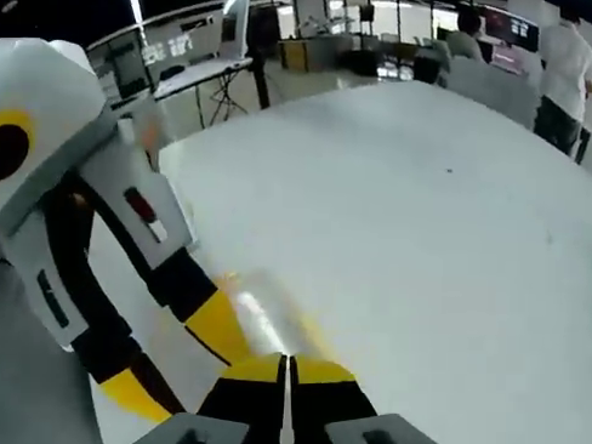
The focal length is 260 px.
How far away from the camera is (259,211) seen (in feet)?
1.117

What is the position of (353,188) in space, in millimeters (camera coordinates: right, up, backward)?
(82, 48, -358)

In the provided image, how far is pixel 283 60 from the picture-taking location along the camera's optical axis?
432.5cm

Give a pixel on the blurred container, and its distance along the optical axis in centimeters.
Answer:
(263, 308), 23.5 centimeters

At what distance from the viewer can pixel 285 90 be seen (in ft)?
11.637

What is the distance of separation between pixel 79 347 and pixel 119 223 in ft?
0.198

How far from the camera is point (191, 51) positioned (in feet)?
11.880

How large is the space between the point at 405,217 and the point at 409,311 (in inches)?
5.17

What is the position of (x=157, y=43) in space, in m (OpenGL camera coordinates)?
(-2.380, 3.263, -3.247)

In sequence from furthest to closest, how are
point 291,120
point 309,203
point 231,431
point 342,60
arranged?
point 342,60, point 291,120, point 309,203, point 231,431

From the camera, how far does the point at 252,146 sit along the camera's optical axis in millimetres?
495

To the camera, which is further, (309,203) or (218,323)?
(309,203)

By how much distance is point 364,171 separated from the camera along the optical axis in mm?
388

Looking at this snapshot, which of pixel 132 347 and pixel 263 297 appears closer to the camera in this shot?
pixel 132 347

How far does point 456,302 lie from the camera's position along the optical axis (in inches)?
8.38

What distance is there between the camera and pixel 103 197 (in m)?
0.082

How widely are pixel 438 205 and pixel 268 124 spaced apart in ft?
1.391

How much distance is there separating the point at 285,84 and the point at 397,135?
398.9 cm
